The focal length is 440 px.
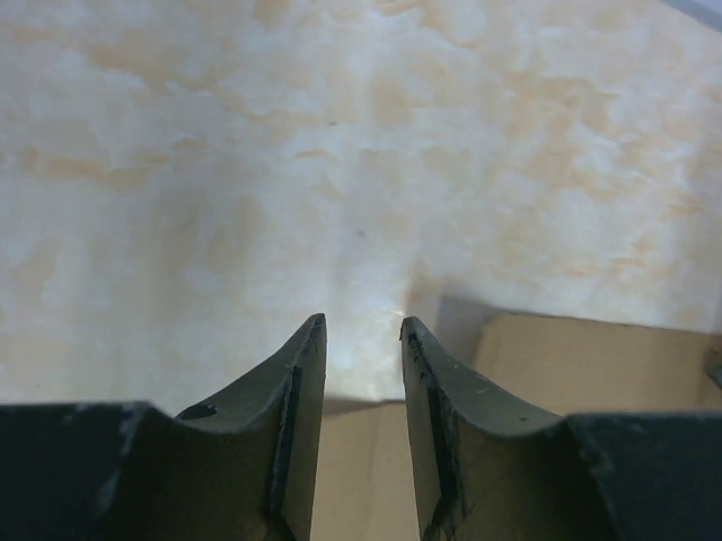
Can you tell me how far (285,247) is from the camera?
8.89 inches

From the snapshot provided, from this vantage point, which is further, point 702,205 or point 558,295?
point 702,205

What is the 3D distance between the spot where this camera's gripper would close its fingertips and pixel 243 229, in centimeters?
10.1

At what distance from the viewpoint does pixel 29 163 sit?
18.8 cm

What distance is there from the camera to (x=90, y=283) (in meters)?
0.20

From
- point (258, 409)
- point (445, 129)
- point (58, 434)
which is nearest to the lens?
point (58, 434)

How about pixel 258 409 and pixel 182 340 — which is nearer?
pixel 258 409

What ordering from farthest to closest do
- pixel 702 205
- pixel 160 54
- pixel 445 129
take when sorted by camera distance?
1. pixel 702 205
2. pixel 445 129
3. pixel 160 54

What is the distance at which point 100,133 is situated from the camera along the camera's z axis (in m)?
0.20

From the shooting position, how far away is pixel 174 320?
213mm

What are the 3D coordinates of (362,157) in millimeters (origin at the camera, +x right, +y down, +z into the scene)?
(-2, -60, 232)

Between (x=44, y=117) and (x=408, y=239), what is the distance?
0.588 ft

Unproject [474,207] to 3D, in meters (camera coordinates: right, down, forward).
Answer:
(0.063, -0.037, 0.256)

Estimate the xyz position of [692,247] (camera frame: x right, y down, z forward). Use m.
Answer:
(0.234, -0.017, 0.313)

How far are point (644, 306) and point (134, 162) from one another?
0.33 metres

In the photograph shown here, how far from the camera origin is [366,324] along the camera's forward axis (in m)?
0.24

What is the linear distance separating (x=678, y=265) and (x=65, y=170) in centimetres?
37.7

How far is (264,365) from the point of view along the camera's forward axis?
0.334 feet

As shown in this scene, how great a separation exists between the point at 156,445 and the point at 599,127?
0.31m

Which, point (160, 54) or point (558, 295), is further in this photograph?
point (558, 295)

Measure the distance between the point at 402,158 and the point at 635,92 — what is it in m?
0.17

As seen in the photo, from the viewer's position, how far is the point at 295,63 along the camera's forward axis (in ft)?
0.71

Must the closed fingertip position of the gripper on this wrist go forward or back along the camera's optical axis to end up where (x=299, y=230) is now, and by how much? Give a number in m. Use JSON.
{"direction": "forward", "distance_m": 0.078}

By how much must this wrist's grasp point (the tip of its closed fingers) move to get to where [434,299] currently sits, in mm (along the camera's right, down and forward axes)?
(38, -3, 106)

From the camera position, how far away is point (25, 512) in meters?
0.03

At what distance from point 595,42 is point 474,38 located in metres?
0.09

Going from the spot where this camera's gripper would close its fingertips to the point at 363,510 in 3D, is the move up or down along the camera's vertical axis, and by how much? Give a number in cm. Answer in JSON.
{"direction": "down", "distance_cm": 12.1}
